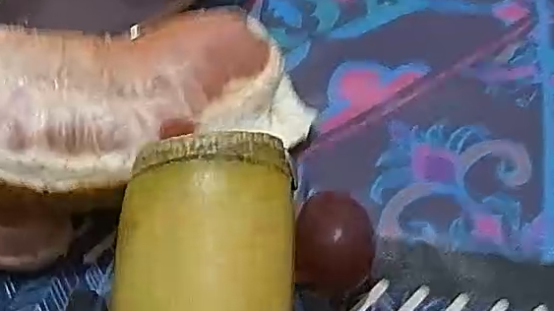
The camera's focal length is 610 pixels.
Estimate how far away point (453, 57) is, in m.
0.18
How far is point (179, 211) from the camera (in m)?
0.11
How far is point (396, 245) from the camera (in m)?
0.15
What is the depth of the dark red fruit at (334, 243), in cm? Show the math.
Physical size ≈ 2.4 cm
Edge pixels: (334, 192), (334, 296)
Size in the image = 296 − 192 = 104 px
Distance from the camera = focal length × physical size / size in the image = 610 × 2.4 / 104 = 14.1 cm
